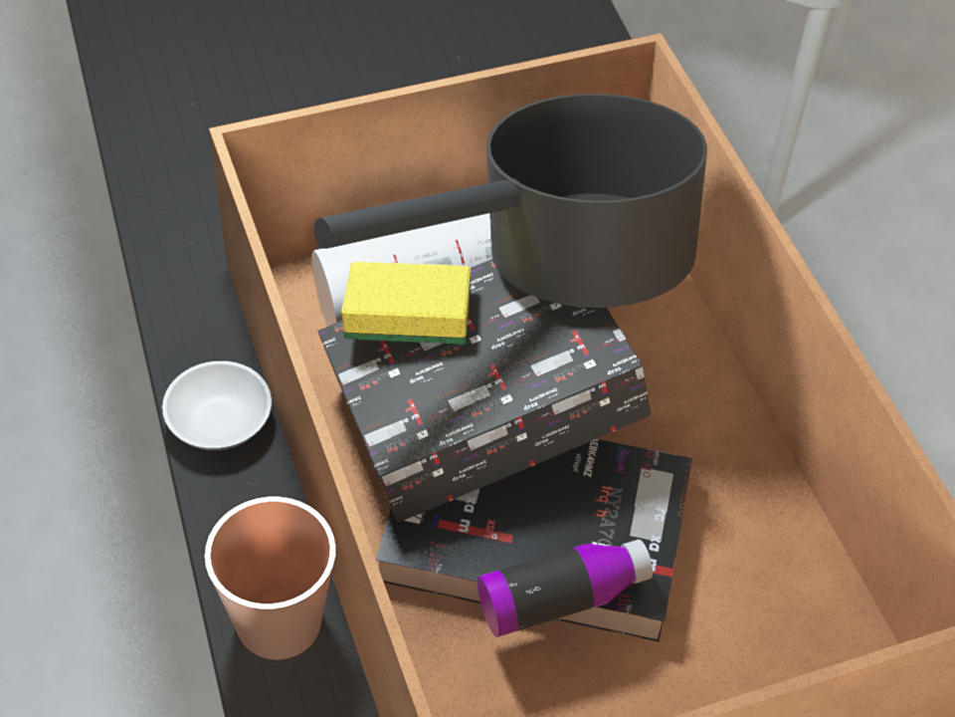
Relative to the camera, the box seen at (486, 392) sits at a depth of 1.21 m.
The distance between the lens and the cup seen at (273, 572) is 1.21 m.
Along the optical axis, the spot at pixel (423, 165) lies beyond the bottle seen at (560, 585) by 0.25 m.
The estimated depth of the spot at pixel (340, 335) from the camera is 1.28 m.
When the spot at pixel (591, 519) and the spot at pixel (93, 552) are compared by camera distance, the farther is the spot at pixel (93, 552).
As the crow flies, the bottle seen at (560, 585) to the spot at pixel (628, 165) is 0.37 m.
